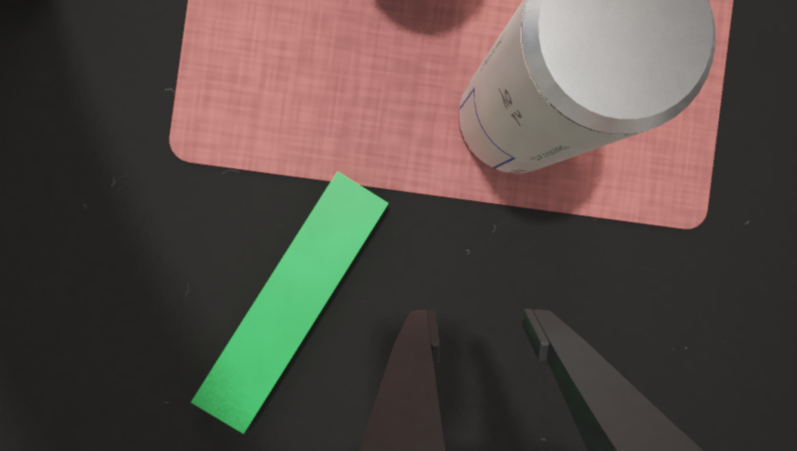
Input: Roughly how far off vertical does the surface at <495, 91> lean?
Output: 0°.
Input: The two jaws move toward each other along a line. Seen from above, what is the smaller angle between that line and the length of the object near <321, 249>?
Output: 57°.
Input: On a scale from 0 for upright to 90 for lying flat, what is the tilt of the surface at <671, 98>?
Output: 90°.
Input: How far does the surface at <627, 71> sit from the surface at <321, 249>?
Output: 16.6 cm.
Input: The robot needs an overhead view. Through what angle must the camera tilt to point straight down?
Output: 3°.
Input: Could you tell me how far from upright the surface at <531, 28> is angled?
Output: 45°.
